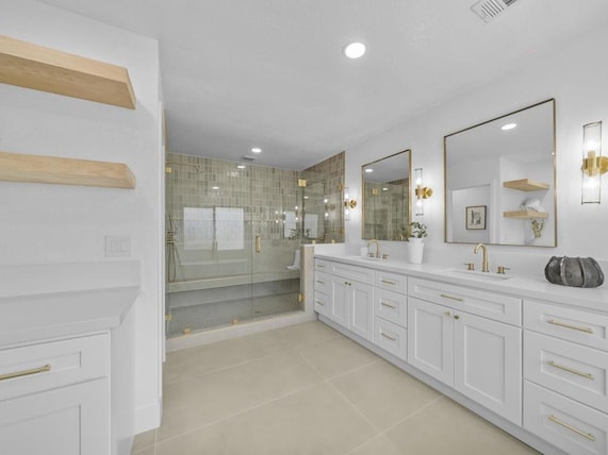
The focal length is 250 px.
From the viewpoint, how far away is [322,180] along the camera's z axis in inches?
169

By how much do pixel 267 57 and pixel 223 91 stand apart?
2.15 feet

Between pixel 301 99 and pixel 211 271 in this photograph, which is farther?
pixel 211 271

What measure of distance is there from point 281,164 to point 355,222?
1.92m

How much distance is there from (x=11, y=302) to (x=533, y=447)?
2754mm

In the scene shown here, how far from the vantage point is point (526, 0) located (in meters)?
1.26

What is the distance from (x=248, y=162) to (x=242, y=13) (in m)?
3.21

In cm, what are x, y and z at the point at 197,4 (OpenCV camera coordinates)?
(-57, -122, 137)

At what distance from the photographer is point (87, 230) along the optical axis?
144 cm

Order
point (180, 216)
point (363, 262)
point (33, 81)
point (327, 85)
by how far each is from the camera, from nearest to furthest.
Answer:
point (33, 81) → point (327, 85) → point (363, 262) → point (180, 216)

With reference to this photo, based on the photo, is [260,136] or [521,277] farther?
[260,136]

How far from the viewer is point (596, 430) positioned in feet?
3.51

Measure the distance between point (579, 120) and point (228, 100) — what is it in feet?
8.89

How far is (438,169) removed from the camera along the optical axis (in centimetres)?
241

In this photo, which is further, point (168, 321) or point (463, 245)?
point (168, 321)

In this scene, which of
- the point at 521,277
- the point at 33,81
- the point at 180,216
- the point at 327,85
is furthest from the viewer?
the point at 180,216

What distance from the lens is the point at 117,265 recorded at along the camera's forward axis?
1.48 meters

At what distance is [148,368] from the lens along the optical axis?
155 centimetres

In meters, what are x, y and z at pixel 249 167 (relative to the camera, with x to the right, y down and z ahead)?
(-0.99, -1.13, 4.65)

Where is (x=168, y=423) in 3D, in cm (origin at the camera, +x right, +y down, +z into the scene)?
(-84, 123, 159)

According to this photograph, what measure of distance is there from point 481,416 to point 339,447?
38.4 inches

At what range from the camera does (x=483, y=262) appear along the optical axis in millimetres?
1929

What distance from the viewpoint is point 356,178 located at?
11.6 ft
